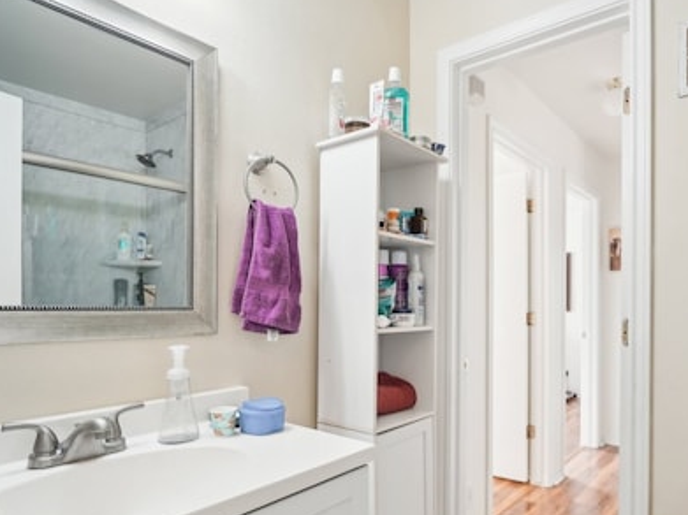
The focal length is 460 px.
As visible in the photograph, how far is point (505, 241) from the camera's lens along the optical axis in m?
2.83

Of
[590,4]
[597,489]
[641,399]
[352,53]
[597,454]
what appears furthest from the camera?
[597,454]

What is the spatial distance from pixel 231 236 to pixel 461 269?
0.82m

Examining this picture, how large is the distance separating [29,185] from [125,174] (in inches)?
7.1

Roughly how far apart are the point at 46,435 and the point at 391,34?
1655 millimetres

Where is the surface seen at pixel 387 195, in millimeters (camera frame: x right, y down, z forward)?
(176, -217, 1676)

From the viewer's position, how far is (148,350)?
3.78 ft

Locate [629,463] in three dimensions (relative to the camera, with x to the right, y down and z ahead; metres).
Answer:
(0.83, 0.60, 1.16)

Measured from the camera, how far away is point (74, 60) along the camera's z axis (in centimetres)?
114

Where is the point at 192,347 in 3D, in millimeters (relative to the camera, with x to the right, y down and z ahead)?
(-358, 230, 1213)

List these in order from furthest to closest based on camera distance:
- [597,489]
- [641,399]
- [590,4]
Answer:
[597,489] → [590,4] → [641,399]

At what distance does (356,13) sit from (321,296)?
102 cm

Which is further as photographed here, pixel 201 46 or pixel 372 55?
pixel 372 55

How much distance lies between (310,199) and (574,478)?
2.63m

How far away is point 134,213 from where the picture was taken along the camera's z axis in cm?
117

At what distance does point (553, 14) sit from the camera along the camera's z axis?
1.45 m

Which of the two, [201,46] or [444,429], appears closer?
[201,46]

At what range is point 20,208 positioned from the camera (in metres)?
1.03

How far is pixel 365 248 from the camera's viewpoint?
4.29ft

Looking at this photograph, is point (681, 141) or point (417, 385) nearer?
point (681, 141)

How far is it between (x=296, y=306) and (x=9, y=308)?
23.1 inches

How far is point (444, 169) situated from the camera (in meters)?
1.67

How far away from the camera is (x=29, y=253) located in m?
1.03
